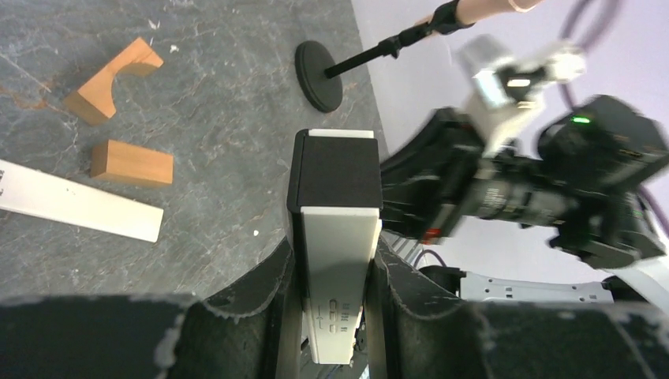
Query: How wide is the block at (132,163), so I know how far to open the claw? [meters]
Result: 0.029
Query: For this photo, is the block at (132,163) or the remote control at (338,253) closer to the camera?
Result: remote control
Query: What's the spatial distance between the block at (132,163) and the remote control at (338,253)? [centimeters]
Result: 22.1
